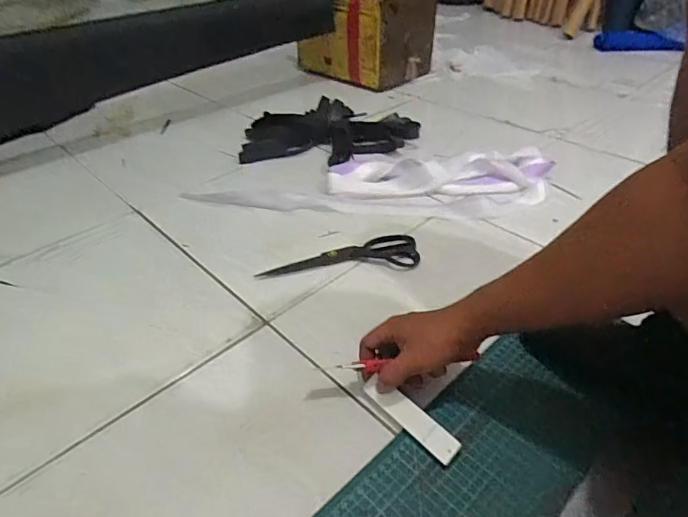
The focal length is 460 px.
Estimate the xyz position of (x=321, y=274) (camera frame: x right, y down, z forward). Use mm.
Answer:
(-33, 24, 670)

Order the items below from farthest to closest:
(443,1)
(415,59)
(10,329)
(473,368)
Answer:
(443,1)
(415,59)
(10,329)
(473,368)

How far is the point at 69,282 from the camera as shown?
26.54 inches

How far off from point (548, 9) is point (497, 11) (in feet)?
0.703

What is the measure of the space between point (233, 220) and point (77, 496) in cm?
46.1

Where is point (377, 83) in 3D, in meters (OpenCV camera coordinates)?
(0.096, -0.507, 1.346)

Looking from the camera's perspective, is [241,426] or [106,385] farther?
[106,385]

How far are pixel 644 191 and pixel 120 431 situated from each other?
52.5 cm

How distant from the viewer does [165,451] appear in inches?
18.22

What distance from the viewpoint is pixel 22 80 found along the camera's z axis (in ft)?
3.247

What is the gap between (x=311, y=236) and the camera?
0.753 meters

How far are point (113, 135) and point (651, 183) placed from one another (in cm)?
116.2

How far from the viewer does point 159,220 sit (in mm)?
796

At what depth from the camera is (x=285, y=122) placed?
1011mm

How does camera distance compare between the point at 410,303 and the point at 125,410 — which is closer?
the point at 125,410

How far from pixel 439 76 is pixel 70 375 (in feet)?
4.204

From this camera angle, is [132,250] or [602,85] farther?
[602,85]

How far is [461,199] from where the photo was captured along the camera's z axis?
0.821 m

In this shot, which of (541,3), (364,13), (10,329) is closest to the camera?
(10,329)

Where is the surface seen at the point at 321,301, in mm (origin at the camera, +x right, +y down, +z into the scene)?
(-30, 58, 635)

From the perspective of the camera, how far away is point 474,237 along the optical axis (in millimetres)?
746

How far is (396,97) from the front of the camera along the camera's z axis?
50.11 inches

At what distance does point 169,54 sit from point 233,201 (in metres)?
0.508
